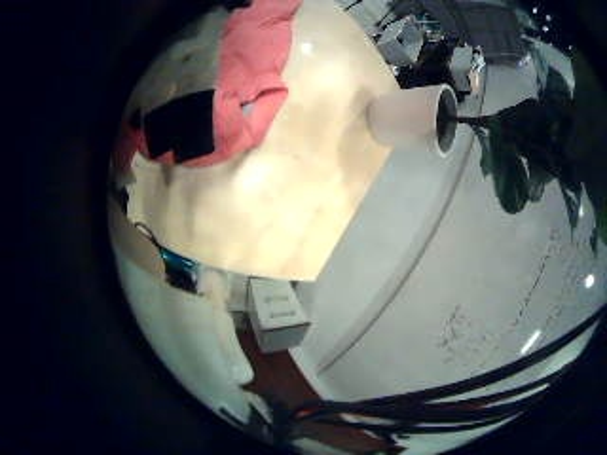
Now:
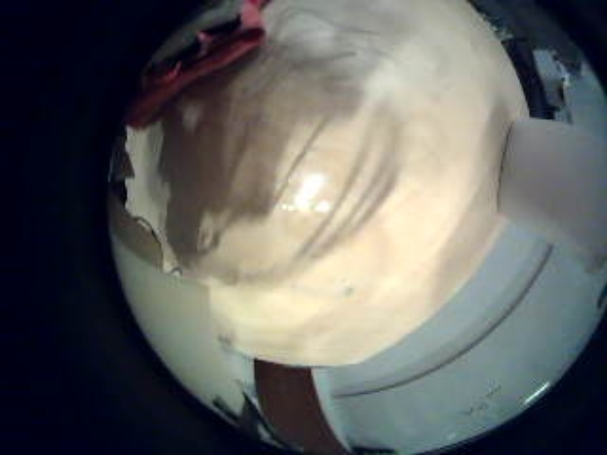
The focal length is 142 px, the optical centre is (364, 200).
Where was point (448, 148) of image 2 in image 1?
[331, 106]
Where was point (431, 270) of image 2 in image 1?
[335, 158]
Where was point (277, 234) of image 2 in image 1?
[277, 125]
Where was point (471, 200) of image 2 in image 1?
[347, 127]
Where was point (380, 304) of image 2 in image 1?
[312, 174]
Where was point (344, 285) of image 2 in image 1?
[296, 153]
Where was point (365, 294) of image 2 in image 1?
[304, 162]
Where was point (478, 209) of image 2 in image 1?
[354, 133]
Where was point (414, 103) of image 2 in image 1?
[318, 93]
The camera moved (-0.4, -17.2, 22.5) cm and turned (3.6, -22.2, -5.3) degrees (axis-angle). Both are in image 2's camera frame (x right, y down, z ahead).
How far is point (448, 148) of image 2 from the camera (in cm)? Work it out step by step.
In image 1: (331, 106)
Lens distortion: too large to triangulate
Depth by eye ≈ 10.0 cm
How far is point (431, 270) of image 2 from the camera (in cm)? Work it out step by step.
In image 1: (335, 158)
Lens distortion: too large to triangulate
Depth by eye ≈ 15.1 cm
